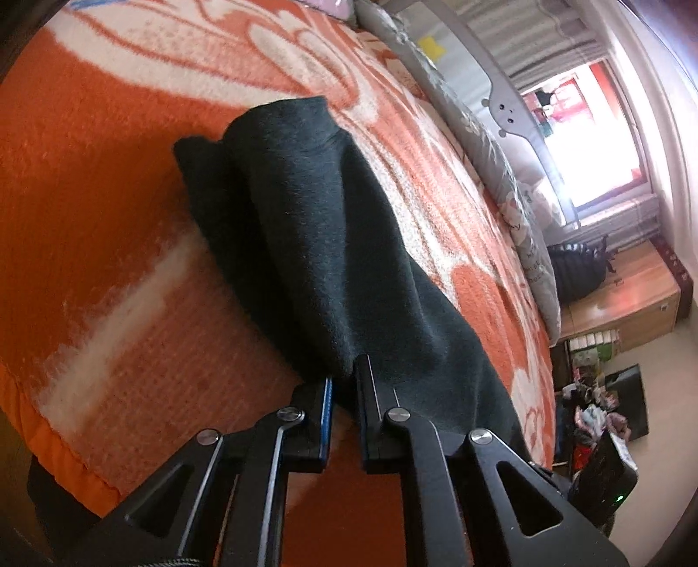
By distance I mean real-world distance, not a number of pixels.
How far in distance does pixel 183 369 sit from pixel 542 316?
1.444 meters

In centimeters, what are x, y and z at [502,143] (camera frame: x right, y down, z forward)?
(97.3, -91.3, 124.3)

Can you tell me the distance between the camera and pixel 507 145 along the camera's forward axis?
1.232 meters

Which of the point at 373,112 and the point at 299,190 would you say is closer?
the point at 299,190

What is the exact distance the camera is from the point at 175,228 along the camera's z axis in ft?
0.369

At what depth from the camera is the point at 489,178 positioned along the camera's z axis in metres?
0.858

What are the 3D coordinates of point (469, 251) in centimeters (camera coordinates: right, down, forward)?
(23.2, -7.8, 45.1)

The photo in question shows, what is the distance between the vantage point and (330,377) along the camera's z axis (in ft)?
0.335

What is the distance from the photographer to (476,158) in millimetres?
827

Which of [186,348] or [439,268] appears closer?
[186,348]

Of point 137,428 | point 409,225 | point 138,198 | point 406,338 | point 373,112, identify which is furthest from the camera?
point 373,112

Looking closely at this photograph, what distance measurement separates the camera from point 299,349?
12.7cm

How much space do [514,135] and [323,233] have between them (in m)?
1.741

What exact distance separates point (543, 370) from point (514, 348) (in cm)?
50.9

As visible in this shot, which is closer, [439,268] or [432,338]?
[432,338]

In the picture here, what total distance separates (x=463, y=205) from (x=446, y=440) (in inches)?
23.22

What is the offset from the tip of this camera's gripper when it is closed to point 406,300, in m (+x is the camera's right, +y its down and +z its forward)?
(0.040, -0.030, 0.036)

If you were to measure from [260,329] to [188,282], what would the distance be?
42 mm

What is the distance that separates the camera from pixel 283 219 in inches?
4.18

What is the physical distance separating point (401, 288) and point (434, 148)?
1.781 ft

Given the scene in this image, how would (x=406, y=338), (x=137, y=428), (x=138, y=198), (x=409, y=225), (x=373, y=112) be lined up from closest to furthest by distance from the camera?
(x=137, y=428) → (x=138, y=198) → (x=406, y=338) → (x=409, y=225) → (x=373, y=112)

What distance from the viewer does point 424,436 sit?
6.4cm

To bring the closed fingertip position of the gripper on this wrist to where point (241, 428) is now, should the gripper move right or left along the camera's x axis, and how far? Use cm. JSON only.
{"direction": "left", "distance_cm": 4.7}

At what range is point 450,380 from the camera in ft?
0.640

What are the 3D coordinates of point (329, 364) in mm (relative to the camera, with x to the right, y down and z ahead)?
(-6, 30, 111)

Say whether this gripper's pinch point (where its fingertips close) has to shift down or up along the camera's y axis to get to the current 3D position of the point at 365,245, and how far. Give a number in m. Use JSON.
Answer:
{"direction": "up", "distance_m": 0.064}

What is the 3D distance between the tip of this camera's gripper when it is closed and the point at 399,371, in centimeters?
4.9
